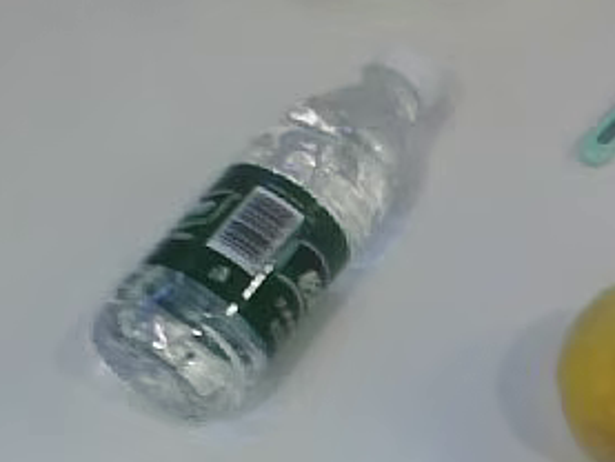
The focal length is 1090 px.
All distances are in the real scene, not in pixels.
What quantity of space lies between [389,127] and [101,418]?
0.522ft

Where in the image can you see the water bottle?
(258, 236)

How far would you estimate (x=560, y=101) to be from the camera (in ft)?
1.62

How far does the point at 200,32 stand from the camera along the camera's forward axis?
0.54 metres

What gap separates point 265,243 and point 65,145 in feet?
0.49

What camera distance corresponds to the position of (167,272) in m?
0.39

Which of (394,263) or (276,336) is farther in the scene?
(394,263)

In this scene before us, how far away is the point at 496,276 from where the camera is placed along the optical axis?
0.44 m

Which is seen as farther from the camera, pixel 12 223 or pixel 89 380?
pixel 12 223

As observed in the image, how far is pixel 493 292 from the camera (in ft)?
1.44

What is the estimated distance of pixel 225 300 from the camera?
1.264 feet

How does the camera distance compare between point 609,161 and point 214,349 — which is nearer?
point 214,349

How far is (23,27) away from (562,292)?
0.29m

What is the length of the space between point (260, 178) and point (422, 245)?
0.275 ft

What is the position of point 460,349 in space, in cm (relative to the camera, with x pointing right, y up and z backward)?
(6.0, -4.7, -42.7)

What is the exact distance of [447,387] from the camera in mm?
418

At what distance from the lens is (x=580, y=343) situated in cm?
37.3

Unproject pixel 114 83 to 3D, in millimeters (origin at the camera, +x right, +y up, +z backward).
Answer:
(-88, 68, -525)
